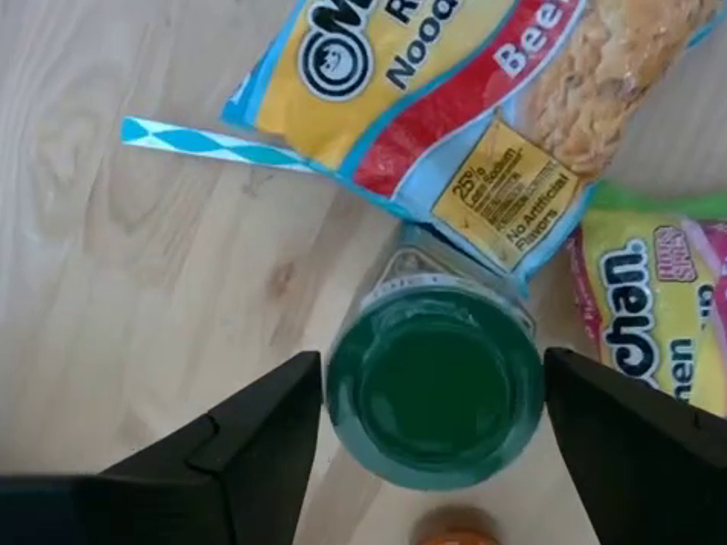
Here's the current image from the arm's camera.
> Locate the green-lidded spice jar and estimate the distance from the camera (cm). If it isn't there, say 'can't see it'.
(436,386), 9 centimetres
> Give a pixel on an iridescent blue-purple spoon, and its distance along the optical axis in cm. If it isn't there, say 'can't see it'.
can't see it
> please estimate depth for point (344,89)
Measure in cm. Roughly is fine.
Its depth is about 15 centimetres.
